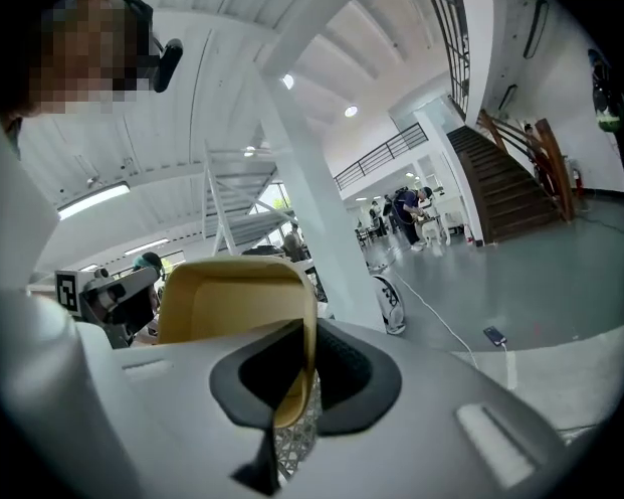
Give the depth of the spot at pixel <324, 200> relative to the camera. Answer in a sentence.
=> The distance from the camera to the spot at pixel <324, 200> is 852 millimetres.
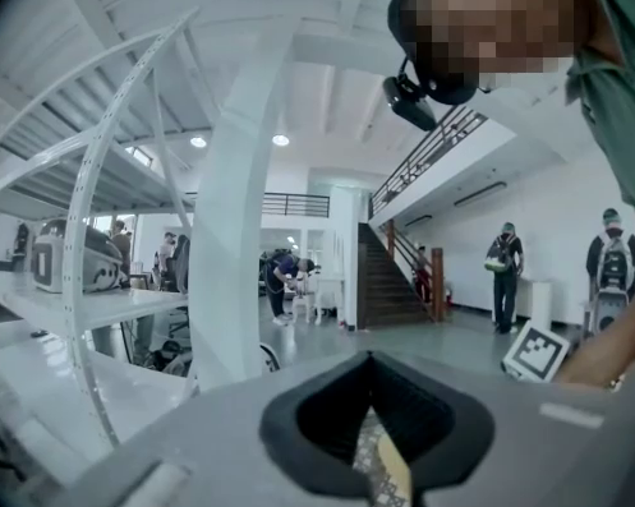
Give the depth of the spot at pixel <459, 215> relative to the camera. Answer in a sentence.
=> The distance from the camera to the spot at pixel <459, 215> is 3455 millimetres.
